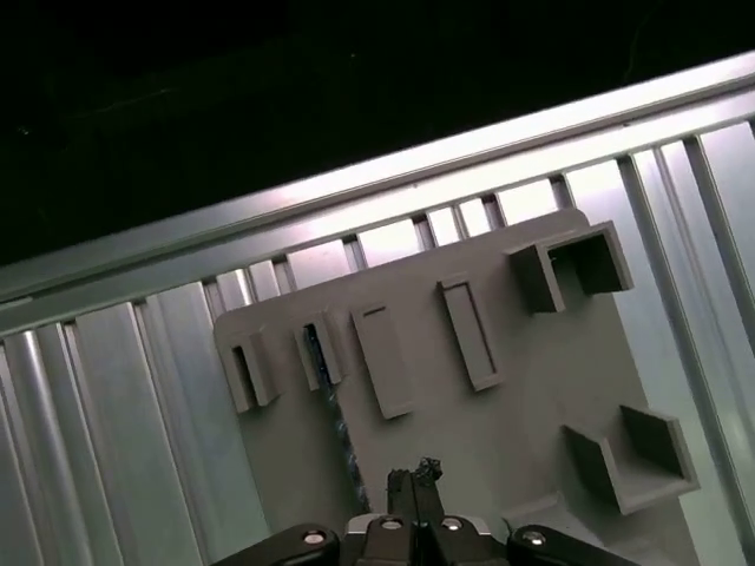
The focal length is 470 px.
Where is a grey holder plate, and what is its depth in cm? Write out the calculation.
Position in the image: (478, 354)
Edges: (261, 496), (639, 384)
Size in pixels = sqrt((639 - 261)^2 + (496 - 384)^2) = 394 px
Actual size ≈ 20.7 cm
Depth = focal length * actual size / size in pixels = 470 * 20.7 / 394 = 24.7 cm
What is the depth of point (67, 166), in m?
0.936
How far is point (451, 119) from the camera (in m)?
0.978
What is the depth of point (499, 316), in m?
0.245
